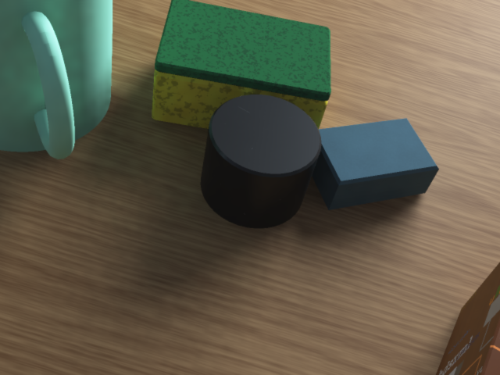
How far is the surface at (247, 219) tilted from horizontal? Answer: 90 deg.
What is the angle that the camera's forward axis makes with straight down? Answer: 41 deg.
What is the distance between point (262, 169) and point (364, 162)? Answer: 6 cm.
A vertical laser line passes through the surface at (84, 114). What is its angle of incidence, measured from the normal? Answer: 89 deg.
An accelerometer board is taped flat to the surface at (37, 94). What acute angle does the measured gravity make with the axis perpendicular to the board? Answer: 89 deg.
